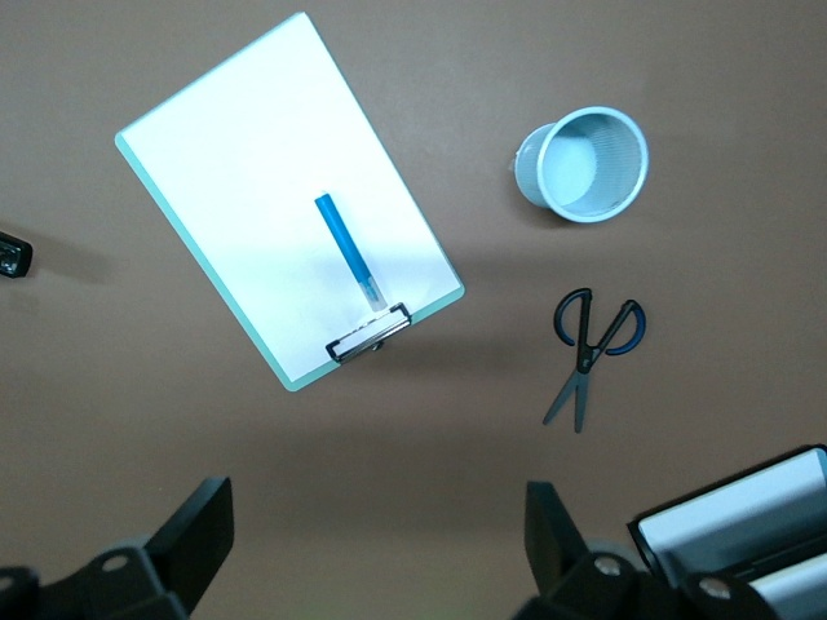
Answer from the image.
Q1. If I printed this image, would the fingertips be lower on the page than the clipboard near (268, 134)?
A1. yes

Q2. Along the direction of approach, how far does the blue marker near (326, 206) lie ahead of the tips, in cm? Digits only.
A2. 33.9

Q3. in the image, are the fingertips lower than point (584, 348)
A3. yes

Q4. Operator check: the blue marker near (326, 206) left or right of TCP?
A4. left

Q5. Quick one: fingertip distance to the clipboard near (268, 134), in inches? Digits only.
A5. 16.3

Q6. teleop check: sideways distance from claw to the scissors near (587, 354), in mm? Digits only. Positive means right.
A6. 198

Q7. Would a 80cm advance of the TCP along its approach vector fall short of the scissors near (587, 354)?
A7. no

